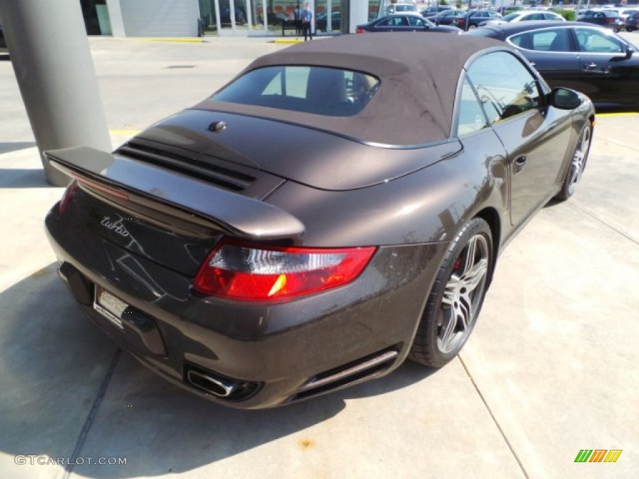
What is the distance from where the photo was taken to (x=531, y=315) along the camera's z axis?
2.85m

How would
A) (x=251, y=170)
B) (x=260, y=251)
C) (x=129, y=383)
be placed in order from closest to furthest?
(x=260, y=251) < (x=251, y=170) < (x=129, y=383)

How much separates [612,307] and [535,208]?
2.76 ft

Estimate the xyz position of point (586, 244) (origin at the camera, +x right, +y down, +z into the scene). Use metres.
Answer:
(2.07, 0.04, 3.72)

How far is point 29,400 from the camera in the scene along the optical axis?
2.20m

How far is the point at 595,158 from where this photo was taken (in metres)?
5.94

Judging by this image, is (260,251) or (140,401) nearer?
(260,251)

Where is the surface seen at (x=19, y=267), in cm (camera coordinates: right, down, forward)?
(-207, 19, 332)

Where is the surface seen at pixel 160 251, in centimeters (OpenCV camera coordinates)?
(-59, 5, 179)

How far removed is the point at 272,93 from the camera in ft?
8.95

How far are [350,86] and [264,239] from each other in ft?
4.40

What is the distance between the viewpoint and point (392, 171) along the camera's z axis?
2.02 metres

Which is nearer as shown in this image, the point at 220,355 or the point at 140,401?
the point at 220,355

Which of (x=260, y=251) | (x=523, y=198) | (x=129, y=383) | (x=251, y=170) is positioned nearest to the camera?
(x=260, y=251)

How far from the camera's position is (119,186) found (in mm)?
1775

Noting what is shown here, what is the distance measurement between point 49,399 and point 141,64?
53.5 ft

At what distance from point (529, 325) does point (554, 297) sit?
16.0 inches

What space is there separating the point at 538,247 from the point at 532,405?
1.75m

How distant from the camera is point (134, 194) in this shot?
1724mm

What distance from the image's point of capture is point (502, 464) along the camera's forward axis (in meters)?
1.93

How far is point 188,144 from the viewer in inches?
86.7

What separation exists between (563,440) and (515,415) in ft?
0.67
